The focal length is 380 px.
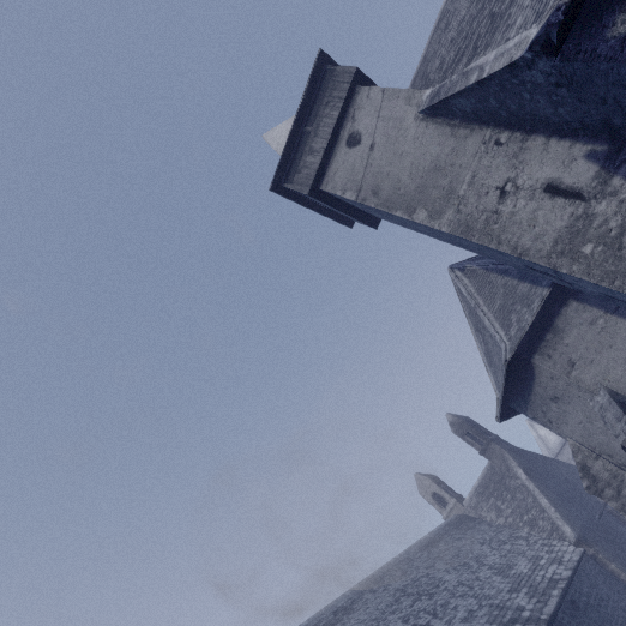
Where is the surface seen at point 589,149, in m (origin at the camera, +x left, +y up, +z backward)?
(-5.17, 3.03, -7.30)

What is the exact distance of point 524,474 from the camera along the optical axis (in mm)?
22379

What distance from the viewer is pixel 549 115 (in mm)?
7248

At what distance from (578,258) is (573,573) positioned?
594 inches

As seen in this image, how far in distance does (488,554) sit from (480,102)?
20.3 meters

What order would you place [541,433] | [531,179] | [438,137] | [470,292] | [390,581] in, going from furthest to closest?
1. [541,433]
2. [390,581]
3. [470,292]
4. [438,137]
5. [531,179]

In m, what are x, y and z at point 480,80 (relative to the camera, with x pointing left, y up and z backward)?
(-2.99, 4.10, -7.04)

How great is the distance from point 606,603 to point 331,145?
19779 mm

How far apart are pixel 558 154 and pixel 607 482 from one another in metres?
9.80

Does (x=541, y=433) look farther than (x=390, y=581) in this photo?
Yes

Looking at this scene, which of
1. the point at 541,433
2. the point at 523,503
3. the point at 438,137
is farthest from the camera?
the point at 541,433

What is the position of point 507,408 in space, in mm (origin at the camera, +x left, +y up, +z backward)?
(-7357, -3607, -14194)

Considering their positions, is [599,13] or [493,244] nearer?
[599,13]

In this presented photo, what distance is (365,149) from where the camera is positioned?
439 inches

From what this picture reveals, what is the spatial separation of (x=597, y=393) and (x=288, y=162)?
11.4 metres

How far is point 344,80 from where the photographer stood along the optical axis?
11.8 metres

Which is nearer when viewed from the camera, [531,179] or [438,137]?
[531,179]

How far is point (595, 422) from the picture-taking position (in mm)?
10825

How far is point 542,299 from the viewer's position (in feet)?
34.7

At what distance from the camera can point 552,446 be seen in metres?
42.3

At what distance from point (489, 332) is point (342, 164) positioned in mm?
7259

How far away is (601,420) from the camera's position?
416 inches

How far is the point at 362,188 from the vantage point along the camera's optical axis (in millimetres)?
11037
